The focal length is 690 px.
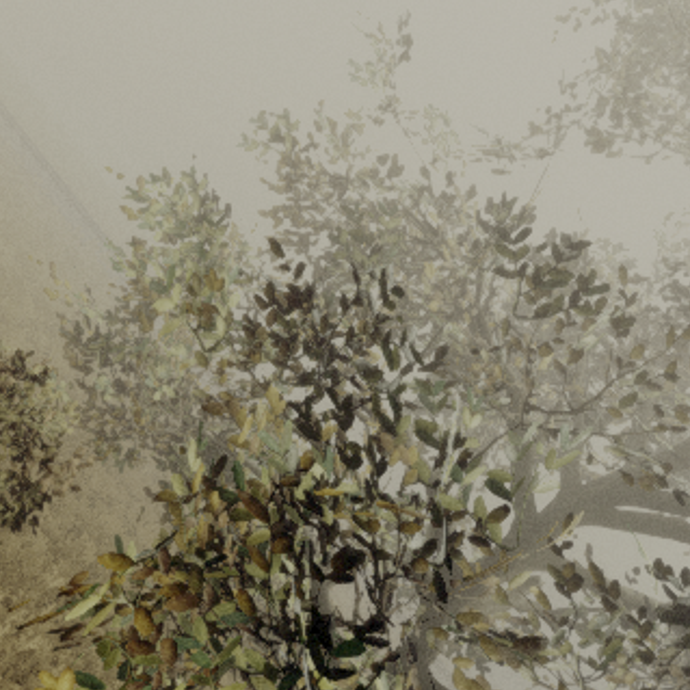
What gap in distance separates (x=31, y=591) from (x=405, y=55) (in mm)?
8753

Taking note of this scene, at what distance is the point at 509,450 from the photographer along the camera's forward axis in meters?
4.97

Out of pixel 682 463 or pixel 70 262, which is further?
pixel 70 262

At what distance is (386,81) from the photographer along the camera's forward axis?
10184 millimetres

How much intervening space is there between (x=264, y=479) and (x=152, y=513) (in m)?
11.5

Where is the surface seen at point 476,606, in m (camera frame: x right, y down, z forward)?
(1.67, 3.39, 9.81)

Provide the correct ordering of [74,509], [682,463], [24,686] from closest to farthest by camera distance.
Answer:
[24,686], [682,463], [74,509]

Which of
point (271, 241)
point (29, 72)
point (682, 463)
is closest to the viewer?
point (271, 241)

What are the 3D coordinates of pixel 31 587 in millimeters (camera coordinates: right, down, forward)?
(-4194, 3153, 9172)

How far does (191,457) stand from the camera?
5.13m

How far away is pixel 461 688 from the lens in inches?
165

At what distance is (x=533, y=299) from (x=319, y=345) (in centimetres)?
203

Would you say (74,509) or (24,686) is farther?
(74,509)

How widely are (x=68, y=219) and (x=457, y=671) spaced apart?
93.9 feet

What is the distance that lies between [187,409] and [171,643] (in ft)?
25.3

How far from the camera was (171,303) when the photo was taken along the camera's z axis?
5236 mm

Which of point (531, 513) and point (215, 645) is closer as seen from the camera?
point (215, 645)

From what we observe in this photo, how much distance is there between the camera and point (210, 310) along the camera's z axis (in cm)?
543

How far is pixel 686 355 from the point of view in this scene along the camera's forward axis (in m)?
13.0

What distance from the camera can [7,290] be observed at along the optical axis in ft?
51.2

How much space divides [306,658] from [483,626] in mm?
3459

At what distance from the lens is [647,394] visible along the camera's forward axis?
33.3 ft
